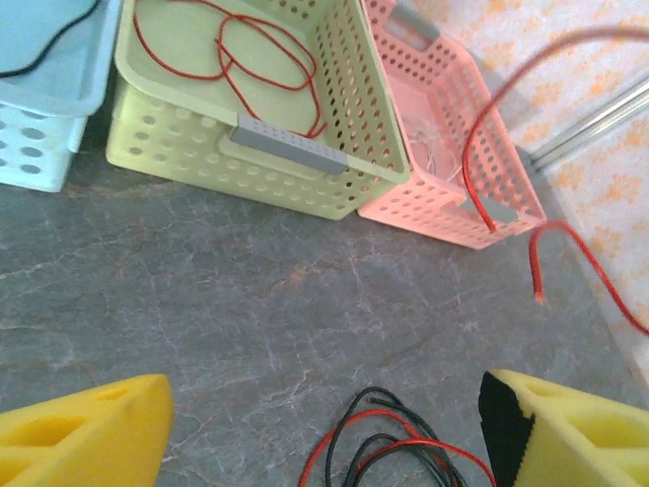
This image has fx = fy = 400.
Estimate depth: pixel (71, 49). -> About 28.0cm
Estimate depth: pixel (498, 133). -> About 49.2cm
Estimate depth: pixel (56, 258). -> About 21.7cm
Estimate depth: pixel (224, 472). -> About 21.6cm
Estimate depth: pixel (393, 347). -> About 33.0cm
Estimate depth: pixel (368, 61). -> About 37.3cm
